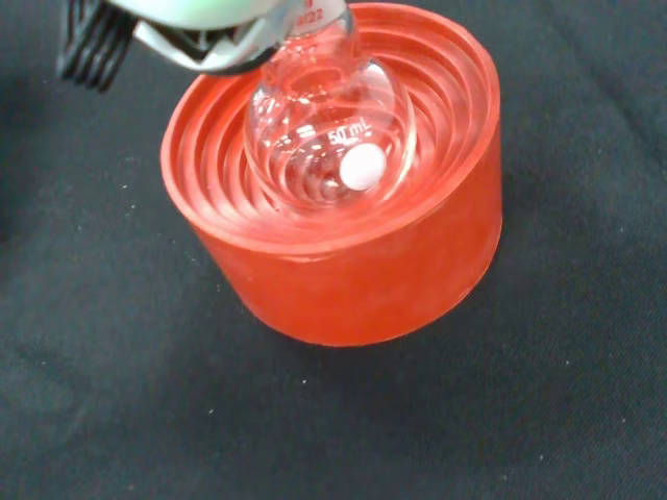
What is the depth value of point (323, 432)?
approximately 17.4 cm
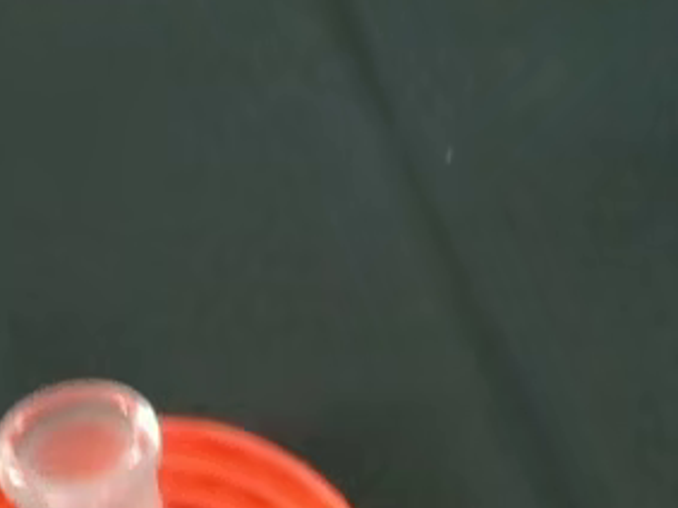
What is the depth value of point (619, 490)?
approximately 31.9 cm
